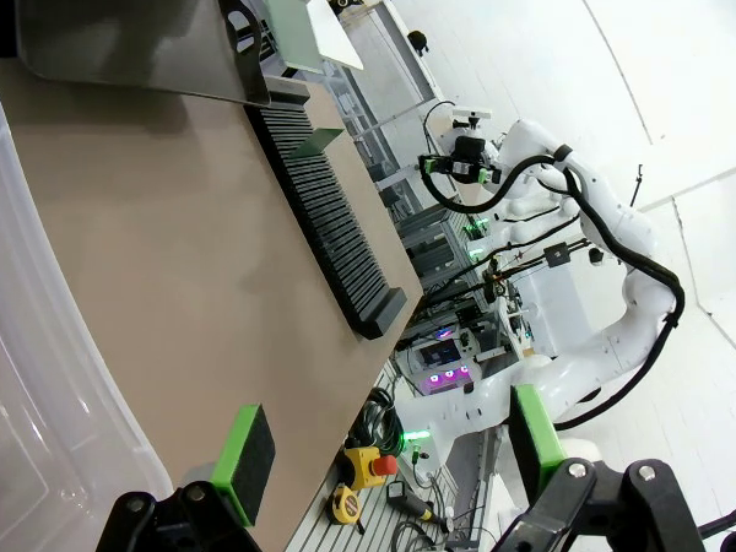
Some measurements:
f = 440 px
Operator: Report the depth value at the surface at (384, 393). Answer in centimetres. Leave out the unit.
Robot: 98.9
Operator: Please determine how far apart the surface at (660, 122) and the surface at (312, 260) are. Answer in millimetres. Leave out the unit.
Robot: 4073
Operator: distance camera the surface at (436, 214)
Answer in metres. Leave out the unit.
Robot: 2.890
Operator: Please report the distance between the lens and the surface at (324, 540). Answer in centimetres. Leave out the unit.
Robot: 67.2
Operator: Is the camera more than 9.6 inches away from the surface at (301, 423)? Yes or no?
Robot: Yes
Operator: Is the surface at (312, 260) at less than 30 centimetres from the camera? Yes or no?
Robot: No
